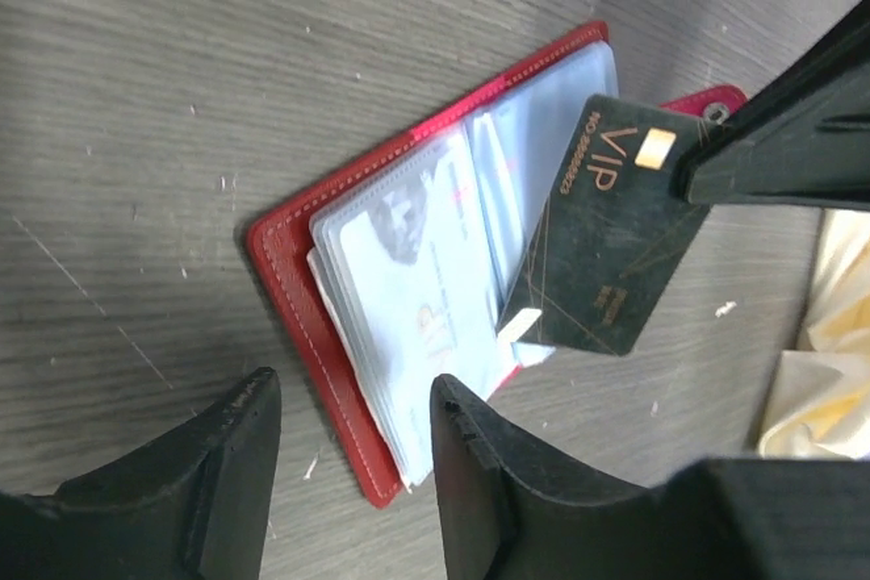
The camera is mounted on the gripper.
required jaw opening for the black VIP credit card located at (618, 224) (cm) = 4.8
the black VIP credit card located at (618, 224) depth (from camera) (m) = 0.182
